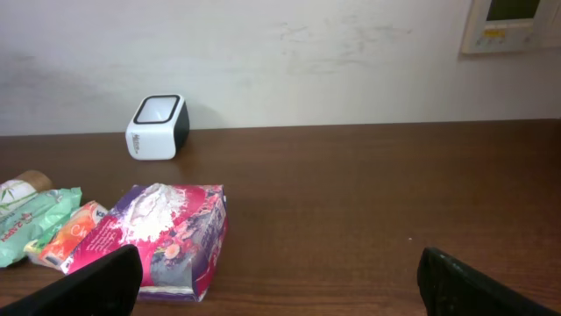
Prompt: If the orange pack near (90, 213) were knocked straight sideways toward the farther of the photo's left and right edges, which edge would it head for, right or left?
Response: right

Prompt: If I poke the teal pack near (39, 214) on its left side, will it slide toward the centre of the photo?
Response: yes

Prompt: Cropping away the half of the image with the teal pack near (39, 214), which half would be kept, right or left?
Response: right

